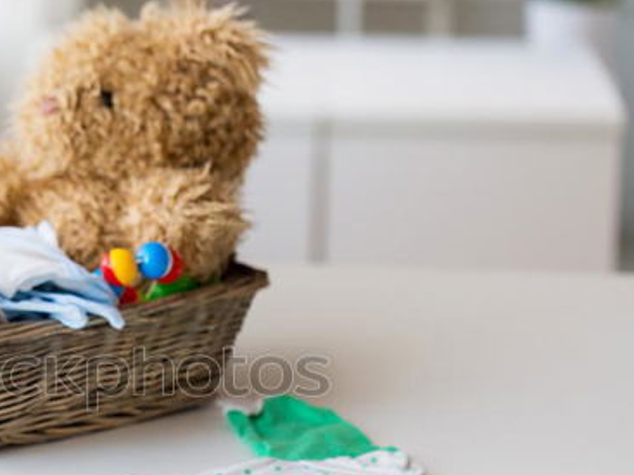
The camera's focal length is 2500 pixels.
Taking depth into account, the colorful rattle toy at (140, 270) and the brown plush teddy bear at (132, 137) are 0.14 metres apart.
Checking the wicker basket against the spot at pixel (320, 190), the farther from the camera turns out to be the spot at pixel (320, 190).
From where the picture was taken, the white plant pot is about 3.67 metres away.
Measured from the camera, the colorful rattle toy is 1.86 metres away.
